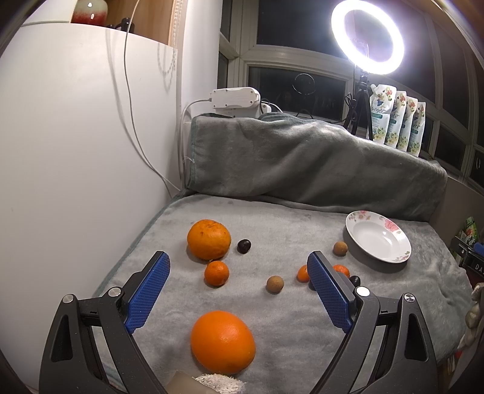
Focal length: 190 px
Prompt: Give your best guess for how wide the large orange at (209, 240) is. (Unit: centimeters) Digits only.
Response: 6.9

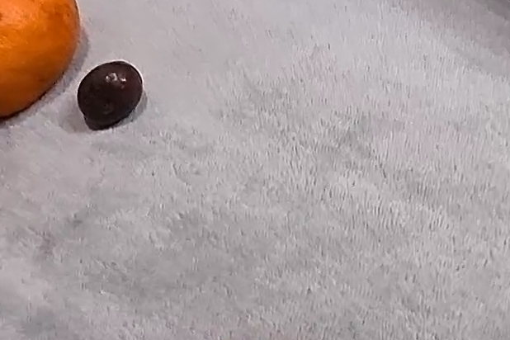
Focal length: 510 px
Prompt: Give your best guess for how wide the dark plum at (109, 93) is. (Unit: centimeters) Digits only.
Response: 2.4

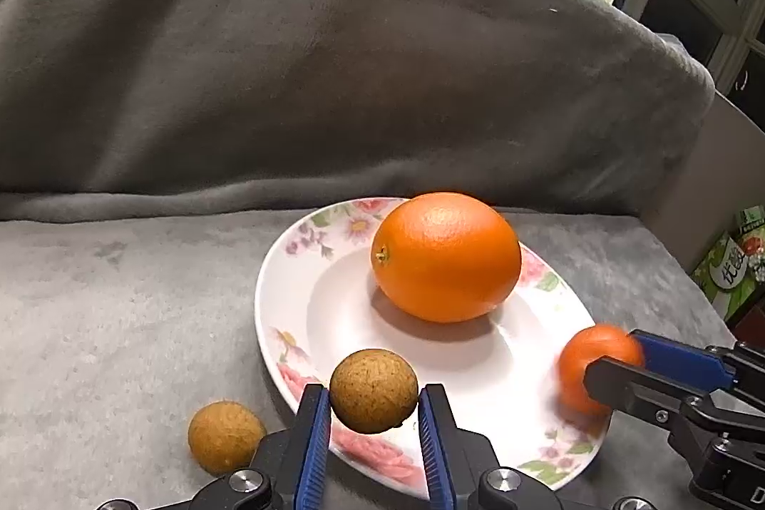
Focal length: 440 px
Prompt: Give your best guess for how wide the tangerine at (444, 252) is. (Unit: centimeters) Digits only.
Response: 7.3

